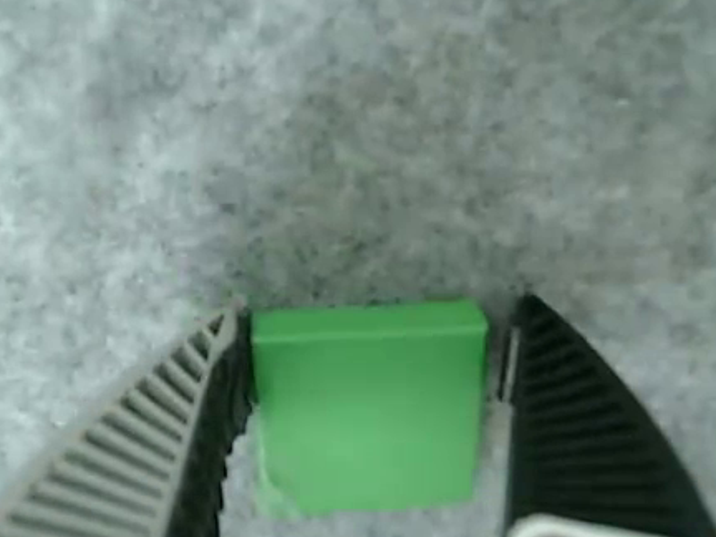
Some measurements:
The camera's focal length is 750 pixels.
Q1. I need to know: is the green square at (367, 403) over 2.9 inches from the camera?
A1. Yep.

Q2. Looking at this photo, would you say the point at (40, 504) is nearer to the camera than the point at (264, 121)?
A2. Yep.

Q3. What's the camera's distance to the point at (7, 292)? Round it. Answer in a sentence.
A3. The point at (7, 292) sits about 4 inches away.

